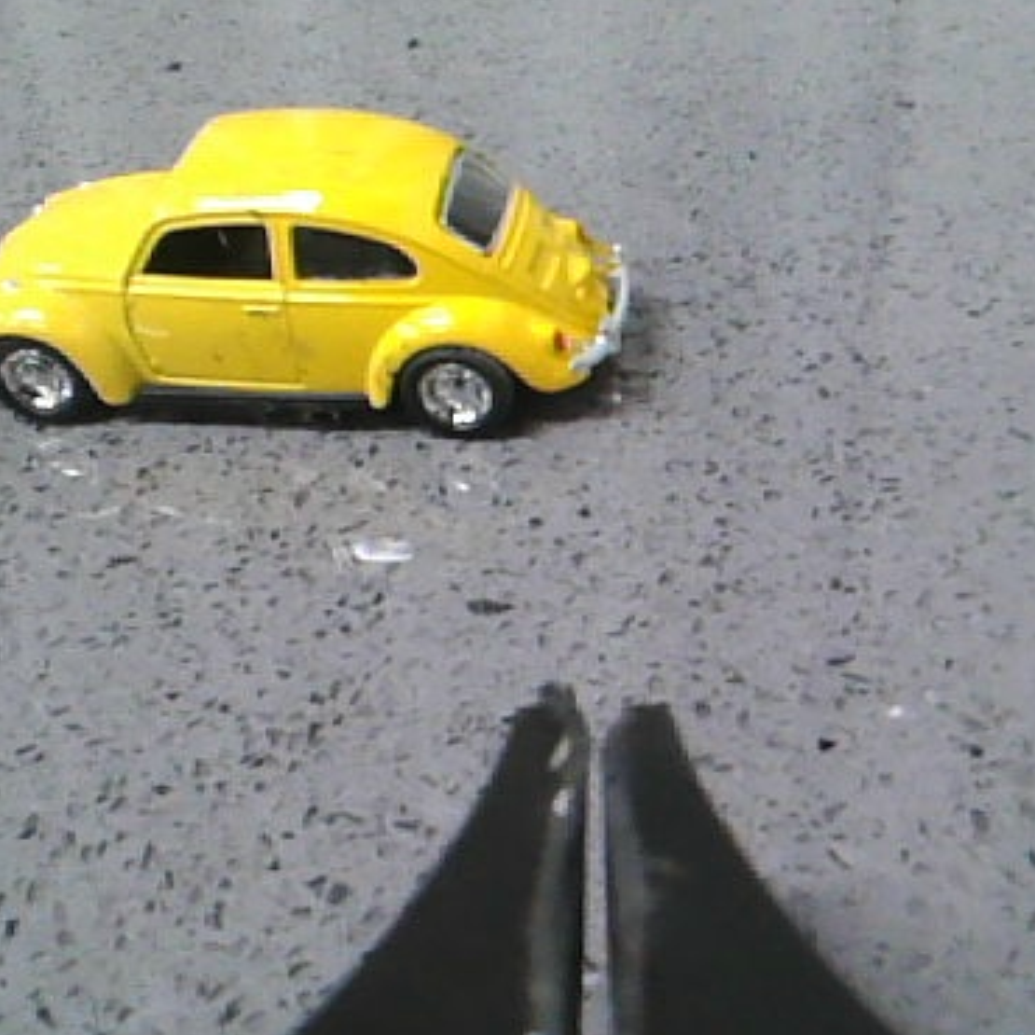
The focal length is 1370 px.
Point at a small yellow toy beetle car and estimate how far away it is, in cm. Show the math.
Position in the image: (292, 269)
Opposite edges: (286, 399), (297, 109)
Size in pixels = √((297 - 286)² + (399 - 109)²) = 290 px
Real size ≈ 4.9 cm
Distance from the camera = focal length · real size / size in pixels = 1370 · 4.9 / 290 = 23.1 cm
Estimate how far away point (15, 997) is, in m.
0.147
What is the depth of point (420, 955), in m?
0.078
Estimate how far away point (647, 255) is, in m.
0.264
